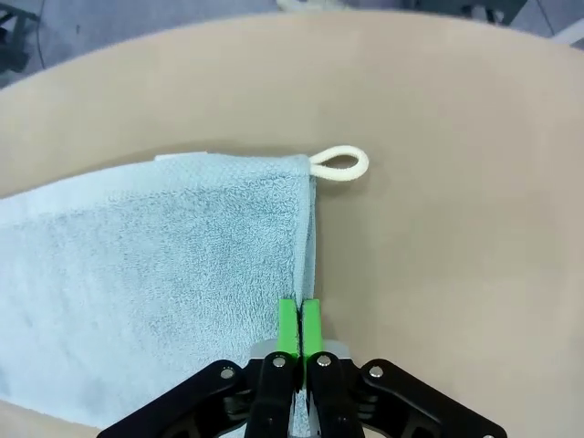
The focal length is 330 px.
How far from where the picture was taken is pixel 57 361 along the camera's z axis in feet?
0.572

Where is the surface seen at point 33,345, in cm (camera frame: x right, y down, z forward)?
(-19.0, 8.8, 17.5)

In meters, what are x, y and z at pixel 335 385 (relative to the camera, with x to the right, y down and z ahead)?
(0.012, 0.048, 0.089)

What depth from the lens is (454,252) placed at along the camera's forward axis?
17.2cm

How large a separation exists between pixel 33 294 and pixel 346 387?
21.0 cm

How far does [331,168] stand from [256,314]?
0.082 metres

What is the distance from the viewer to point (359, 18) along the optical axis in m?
0.160

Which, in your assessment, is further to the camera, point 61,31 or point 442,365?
point 61,31

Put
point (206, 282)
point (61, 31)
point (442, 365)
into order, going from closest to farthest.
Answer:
point (206, 282) → point (442, 365) → point (61, 31)

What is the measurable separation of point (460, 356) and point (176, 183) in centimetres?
19.4

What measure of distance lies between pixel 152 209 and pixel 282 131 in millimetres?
79

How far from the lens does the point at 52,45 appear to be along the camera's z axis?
1.043 m

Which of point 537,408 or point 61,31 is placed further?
point 61,31

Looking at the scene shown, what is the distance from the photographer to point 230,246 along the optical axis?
155 mm

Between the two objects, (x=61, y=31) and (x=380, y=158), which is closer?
(x=380, y=158)

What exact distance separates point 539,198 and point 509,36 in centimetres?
10.7

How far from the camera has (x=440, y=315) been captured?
176 millimetres

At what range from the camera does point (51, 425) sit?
0.209 m

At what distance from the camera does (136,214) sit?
0.159 m

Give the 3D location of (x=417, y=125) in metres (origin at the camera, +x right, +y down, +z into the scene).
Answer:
(0.067, -0.054, 0.165)

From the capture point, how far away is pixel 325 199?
17.2cm

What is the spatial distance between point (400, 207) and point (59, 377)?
0.834ft

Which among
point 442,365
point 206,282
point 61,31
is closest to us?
point 206,282
